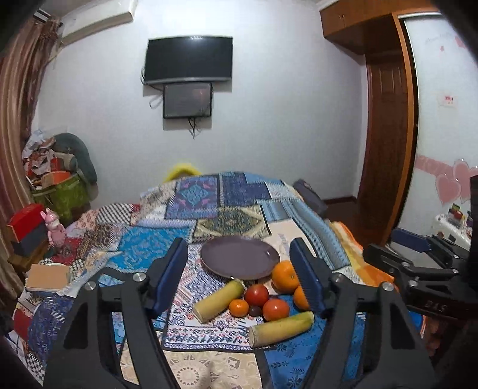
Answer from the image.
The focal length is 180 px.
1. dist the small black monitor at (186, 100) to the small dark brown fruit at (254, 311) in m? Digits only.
1.438
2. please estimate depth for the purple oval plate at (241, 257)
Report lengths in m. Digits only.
0.438
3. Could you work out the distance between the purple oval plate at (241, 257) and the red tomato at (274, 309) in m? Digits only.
0.191
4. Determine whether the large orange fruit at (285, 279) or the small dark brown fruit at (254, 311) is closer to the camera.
small dark brown fruit
